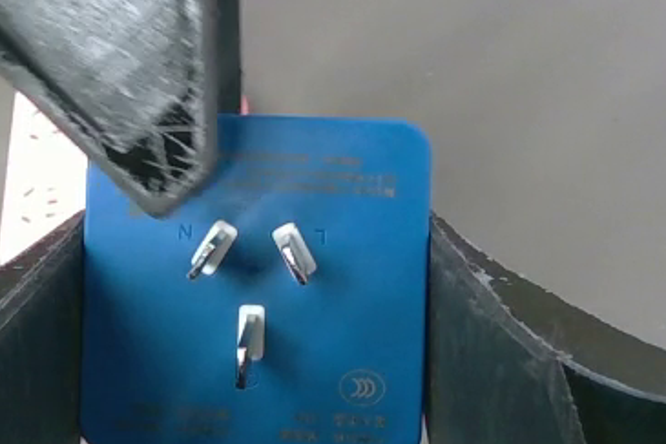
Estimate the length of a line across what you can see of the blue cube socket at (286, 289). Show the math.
Physical span ≈ 5.9 cm
Edge pixels: (84, 281), (425, 295)
Span in the image = √((425 - 84)² + (295 - 281)²) = 341 px
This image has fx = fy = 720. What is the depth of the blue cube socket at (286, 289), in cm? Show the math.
Depth = focal length × physical span / span in the image = 720 × 5.9 / 341 = 12.5 cm
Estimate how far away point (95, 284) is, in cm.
12.2
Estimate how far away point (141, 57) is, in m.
0.102
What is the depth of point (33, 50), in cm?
10.1
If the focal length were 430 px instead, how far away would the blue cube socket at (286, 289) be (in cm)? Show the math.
Depth = focal length × physical span / span in the image = 430 × 5.9 / 341 = 7.4 cm
